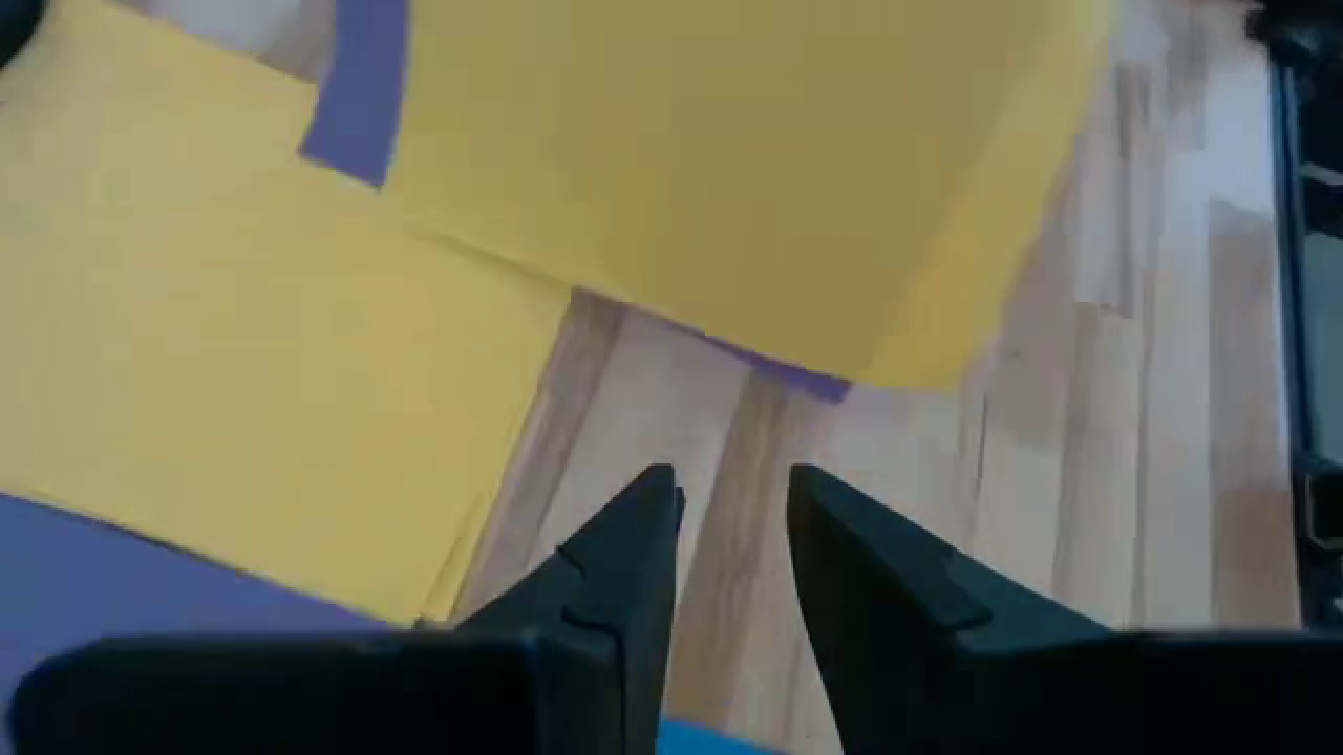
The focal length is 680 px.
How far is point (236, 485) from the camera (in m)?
0.288
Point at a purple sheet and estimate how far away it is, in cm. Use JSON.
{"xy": [95, 584], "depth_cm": 26.7}
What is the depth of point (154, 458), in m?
0.287
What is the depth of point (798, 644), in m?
0.309
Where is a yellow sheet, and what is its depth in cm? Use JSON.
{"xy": [273, 363], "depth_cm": 30.9}
